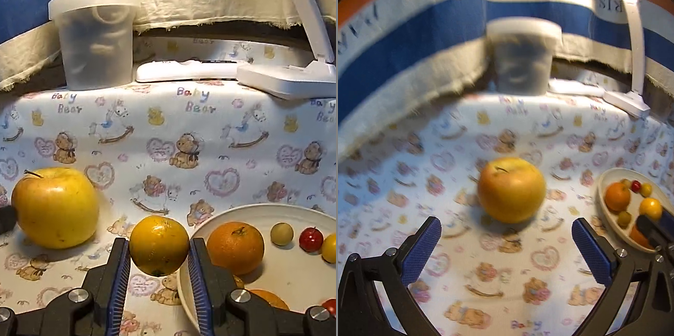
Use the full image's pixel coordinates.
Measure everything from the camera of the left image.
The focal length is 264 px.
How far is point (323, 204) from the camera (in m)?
0.255
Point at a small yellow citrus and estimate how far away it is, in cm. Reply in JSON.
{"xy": [159, 244], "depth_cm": 11.0}
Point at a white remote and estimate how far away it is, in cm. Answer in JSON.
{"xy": [187, 70], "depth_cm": 27.5}
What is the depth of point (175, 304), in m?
0.193
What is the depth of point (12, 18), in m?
0.209
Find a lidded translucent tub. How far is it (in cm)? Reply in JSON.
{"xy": [96, 37], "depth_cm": 23.6}
